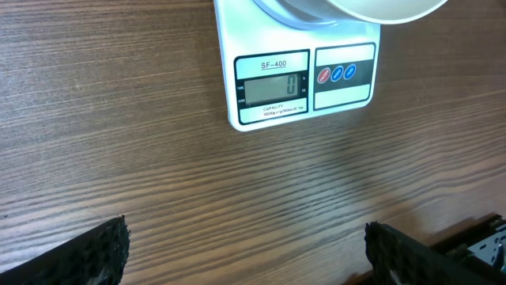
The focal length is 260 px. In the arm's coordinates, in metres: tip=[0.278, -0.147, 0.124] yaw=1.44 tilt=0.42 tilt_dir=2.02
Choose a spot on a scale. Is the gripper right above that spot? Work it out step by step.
Scale: at (299, 58)
Going straight down, the gripper lands at: (196, 147)
Error right in the image ≈ 0.085 m
Error up in the image ≈ 0.075 m
Image right, in the arm's axes = (cos(yaw), sin(yaw)) = (cos(1.44), sin(1.44)) = (0.130, 0.991)
Image up, in the arm's axes = (-sin(yaw), cos(yaw)) = (-0.991, 0.130)
Move = error right · image right + error up · image up = 0.085 · (0.130, 0.991) + 0.075 · (-0.991, 0.130) = (-0.063, 0.094) m
Goal = tip + move = (0.278, -0.147) + (-0.063, 0.094) = (0.215, -0.053) m
Length of the move = √((-0.063)² + 0.094²) = 0.113 m
Lined up (within 0.02 m)? 0.113 ≥ 0.02, so no
